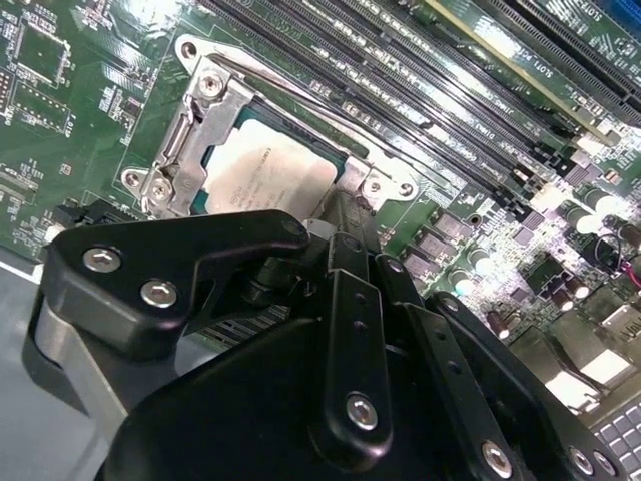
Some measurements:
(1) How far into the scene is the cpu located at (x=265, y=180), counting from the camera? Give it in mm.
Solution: 151
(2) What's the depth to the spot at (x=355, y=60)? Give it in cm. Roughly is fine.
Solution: 14
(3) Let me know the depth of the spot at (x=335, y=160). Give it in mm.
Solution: 148
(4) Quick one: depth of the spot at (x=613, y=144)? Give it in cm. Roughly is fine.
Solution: 15
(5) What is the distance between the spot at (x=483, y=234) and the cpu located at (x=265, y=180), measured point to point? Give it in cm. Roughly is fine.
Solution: 9
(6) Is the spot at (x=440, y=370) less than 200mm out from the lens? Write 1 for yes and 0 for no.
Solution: 1
